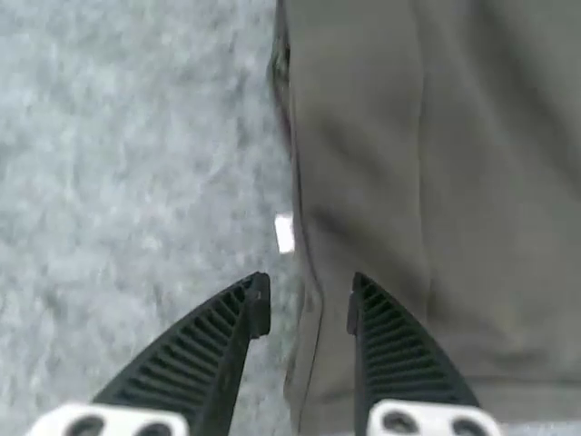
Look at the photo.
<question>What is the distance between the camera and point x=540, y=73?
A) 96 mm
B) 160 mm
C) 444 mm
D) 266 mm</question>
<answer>B</answer>
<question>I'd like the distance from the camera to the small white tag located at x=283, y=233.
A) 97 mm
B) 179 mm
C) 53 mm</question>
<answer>B</answer>
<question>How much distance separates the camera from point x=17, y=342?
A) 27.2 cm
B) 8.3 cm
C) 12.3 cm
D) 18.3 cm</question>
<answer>D</answer>
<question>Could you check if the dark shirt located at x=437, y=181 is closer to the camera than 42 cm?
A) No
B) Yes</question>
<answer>B</answer>
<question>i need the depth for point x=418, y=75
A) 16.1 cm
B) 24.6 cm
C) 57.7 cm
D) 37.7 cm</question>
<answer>A</answer>
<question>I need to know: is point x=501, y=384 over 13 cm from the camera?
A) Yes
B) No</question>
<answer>A</answer>
